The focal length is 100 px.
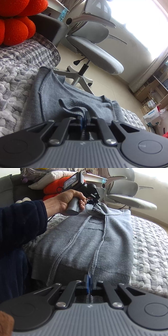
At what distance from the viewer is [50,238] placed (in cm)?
26.2

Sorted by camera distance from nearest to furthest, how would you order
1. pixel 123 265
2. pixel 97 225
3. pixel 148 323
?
pixel 148 323, pixel 123 265, pixel 97 225

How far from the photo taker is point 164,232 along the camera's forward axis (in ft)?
1.17

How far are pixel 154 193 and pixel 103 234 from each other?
7.218 feet

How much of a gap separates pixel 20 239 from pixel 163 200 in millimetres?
2443

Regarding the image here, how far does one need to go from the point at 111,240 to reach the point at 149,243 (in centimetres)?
14.1

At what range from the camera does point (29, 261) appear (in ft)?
0.80

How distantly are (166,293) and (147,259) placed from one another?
0.339 feet

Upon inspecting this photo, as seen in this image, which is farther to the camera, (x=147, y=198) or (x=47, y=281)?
(x=147, y=198)

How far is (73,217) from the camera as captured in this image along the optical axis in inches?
14.42

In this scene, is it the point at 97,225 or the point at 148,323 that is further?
the point at 97,225

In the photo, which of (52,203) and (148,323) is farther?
(52,203)

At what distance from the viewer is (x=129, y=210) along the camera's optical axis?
47.2cm

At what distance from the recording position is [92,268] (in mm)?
184

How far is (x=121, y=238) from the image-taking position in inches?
10.13

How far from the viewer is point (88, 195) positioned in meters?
0.33

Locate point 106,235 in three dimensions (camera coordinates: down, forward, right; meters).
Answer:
(-0.049, 0.270, 0.064)

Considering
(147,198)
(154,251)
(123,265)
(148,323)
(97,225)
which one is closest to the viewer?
(148,323)

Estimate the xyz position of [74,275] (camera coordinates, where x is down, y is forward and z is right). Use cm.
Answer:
(4.9, 19.4, -2.0)

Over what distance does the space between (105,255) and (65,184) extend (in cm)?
33.3

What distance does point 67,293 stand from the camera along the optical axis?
0.07 meters

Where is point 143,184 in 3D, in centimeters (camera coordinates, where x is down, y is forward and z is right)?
(-149.9, 141.1, 127.1)

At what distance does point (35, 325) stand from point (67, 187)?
39.2cm
